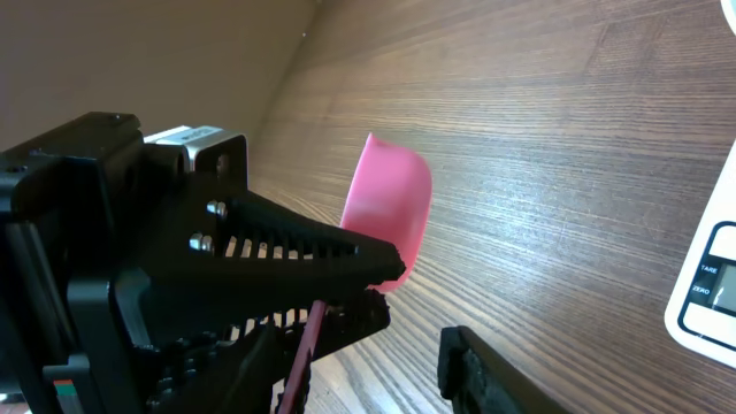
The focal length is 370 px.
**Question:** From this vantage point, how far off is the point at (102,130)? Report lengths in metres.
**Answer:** It's about 0.110 metres away.

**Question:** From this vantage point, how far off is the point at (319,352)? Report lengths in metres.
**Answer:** It's about 0.121 metres away.

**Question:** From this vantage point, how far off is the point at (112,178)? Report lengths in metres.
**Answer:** It's about 0.100 metres away.

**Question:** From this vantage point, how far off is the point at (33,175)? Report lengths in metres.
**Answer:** It's about 0.080 metres away.

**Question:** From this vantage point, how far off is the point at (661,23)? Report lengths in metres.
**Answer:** It's about 0.250 metres away.

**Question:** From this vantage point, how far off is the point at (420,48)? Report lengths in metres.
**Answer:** It's about 0.450 metres away.

